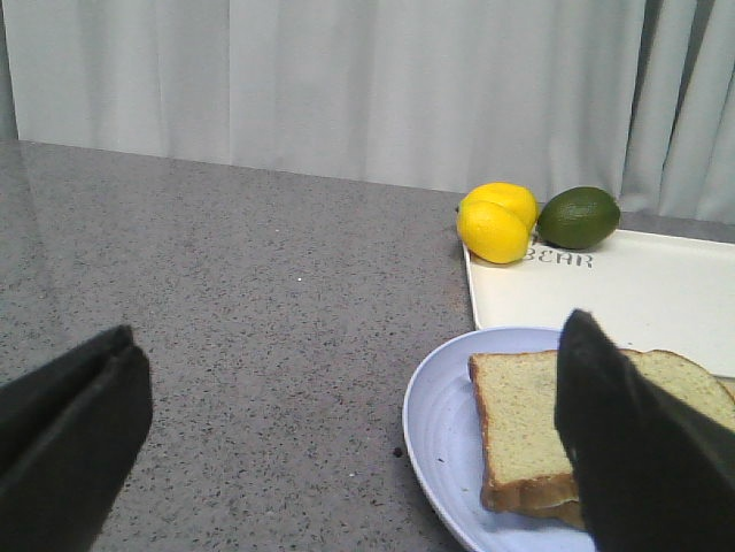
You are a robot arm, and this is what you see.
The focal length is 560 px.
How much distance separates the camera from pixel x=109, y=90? 74 cm
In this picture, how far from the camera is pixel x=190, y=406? 37 cm
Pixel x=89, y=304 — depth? 46 cm
